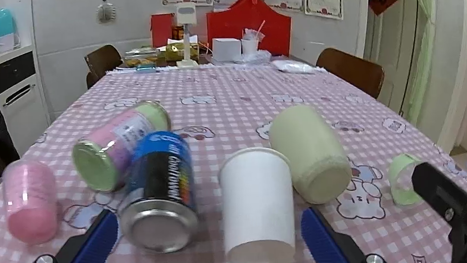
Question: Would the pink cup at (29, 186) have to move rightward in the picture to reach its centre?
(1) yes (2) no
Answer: (1)

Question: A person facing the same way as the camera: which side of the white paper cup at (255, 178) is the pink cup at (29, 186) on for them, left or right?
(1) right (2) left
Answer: (2)

